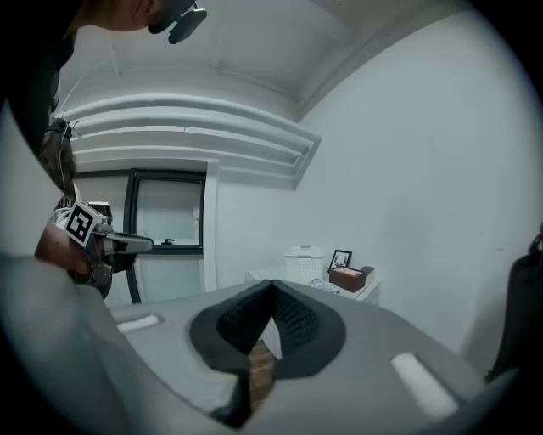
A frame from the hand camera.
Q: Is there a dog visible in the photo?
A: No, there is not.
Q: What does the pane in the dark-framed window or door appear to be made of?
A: It appears to be glass.
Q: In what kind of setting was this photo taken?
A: An indoor room.
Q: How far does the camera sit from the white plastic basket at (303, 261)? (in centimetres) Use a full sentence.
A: The z-distance from the camera to the white plastic basket at (303, 261) is 74 cm.
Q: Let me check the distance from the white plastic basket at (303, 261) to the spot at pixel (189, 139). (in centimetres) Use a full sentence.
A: The straight-line distance between the white plastic basket at (303, 261) and the spot at pixel (189, 139) is 155 cm.
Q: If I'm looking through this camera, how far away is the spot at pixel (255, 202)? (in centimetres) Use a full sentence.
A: The spot at pixel (255, 202) lies at roughly 140 cm from the camera.
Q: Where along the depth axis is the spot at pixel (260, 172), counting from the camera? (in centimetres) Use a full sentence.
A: The distance from the camera to the spot at pixel (260, 172) is 146 cm.
